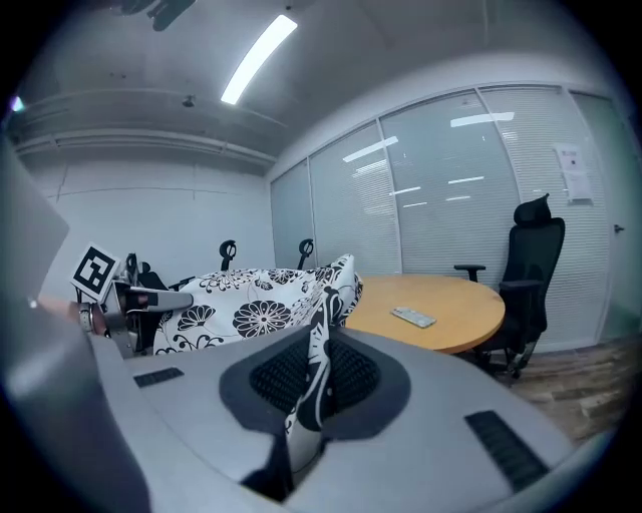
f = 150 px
Distance of the point at (213, 250) from the lens?
Answer:
6.5 ft
Distance of the point at (187, 263) from the lens?
Answer:
5.6 ft
What distance separates the point at (213, 250) from the point at (187, 263)?
Answer:
1.4 ft
